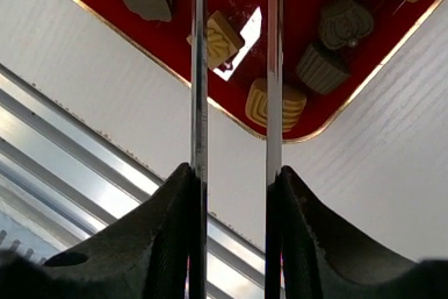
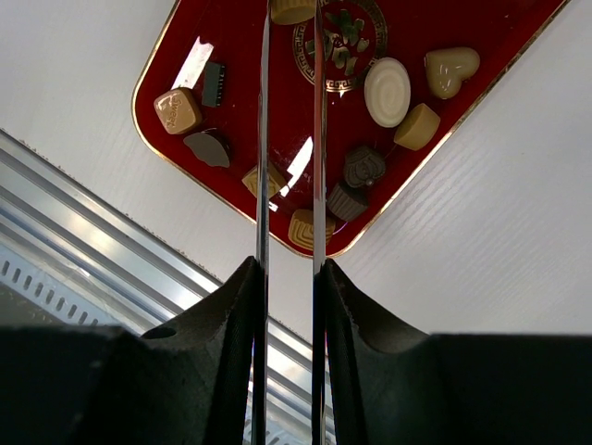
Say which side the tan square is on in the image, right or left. left
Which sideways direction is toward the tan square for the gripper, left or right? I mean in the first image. right
